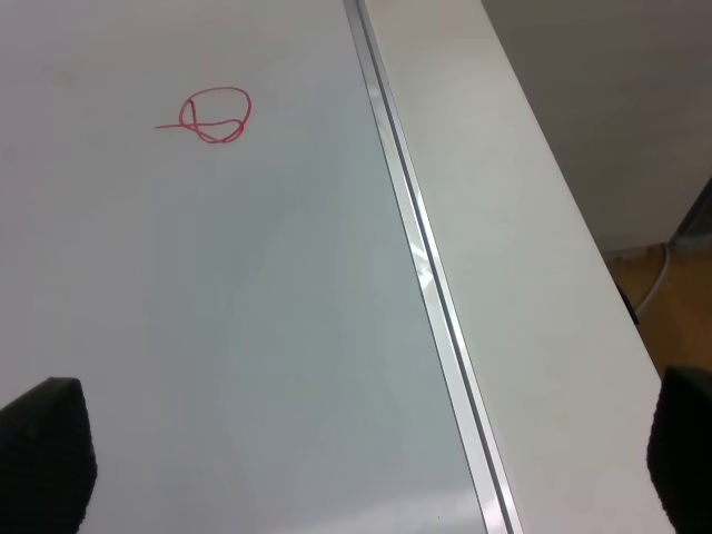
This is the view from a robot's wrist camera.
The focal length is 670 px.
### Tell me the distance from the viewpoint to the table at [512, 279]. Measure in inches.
16.6 in

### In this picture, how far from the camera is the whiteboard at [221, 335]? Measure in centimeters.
39.7 cm

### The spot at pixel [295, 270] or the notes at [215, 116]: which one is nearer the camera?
The spot at pixel [295, 270]

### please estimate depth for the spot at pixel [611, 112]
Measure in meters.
0.955 m

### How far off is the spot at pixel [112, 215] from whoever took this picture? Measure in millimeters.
451 mm

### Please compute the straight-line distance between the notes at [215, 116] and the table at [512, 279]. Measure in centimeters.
25.4 cm

